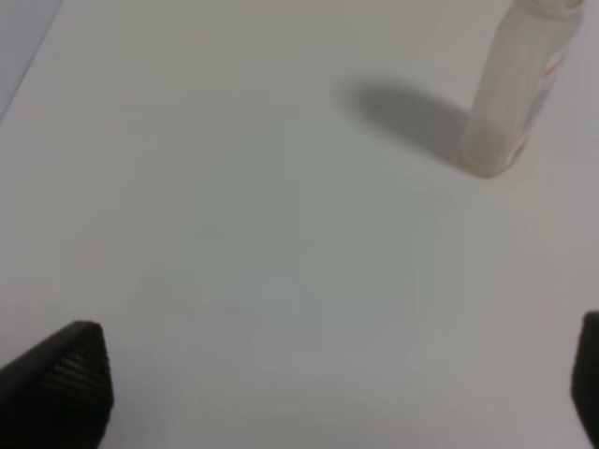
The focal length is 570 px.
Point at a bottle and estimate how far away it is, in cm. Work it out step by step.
Position in the image: (515, 94)
Endpoints: (484, 67), (547, 96)
Size in the image = √((547 - 484)² + (96 - 67)²) = 69 px
Physical size ≈ 5.1 cm
Distance = focal length × physical size / size in the image = 570 × 5.1 / 69 = 42.1 cm
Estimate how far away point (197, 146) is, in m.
0.47
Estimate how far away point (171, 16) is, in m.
0.58
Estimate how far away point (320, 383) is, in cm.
36.1
